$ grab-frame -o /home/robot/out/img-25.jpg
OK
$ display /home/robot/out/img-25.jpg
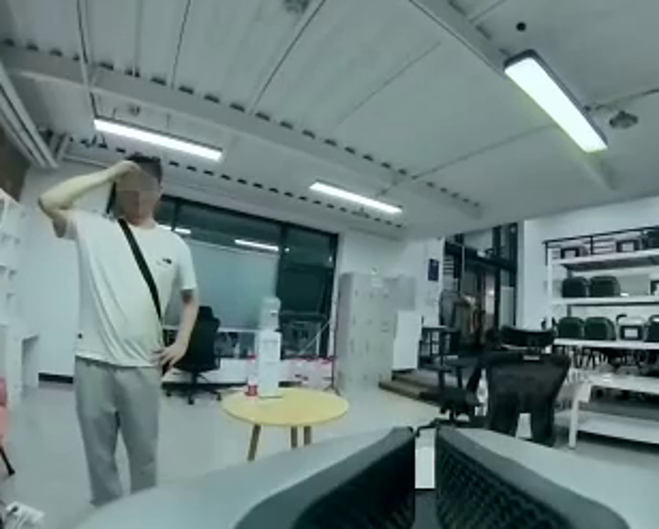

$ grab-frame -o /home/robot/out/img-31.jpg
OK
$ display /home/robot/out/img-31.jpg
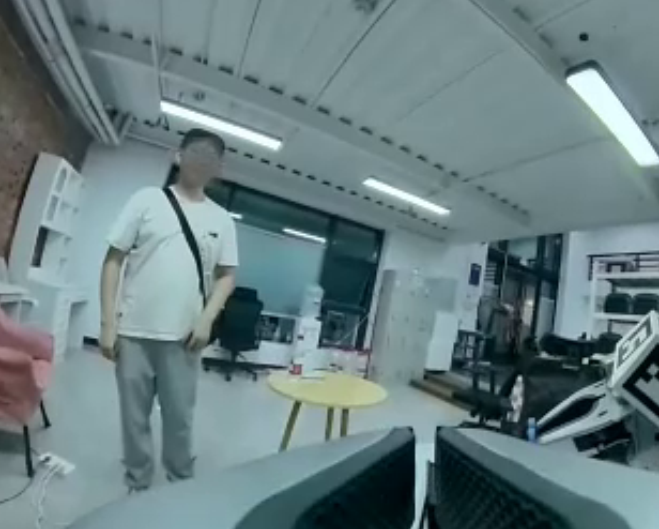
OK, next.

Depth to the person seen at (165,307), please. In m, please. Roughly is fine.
1.4 metres
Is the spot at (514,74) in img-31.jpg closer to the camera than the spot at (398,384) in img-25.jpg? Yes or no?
yes
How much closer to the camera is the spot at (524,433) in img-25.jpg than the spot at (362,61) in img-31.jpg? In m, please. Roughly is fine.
0.7 metres
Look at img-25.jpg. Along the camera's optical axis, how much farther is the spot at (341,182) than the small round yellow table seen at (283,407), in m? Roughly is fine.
2.9 metres
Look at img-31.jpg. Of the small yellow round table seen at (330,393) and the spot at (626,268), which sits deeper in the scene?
the spot at (626,268)
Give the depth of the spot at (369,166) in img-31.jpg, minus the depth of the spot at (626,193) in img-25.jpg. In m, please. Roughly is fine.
1.5 metres
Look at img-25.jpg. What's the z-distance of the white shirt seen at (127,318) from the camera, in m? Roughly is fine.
1.3 metres
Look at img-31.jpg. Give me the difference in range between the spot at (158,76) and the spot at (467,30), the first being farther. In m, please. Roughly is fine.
1.3 metres
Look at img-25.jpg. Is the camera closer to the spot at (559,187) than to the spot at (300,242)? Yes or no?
yes
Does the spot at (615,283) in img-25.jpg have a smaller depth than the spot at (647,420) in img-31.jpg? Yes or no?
no
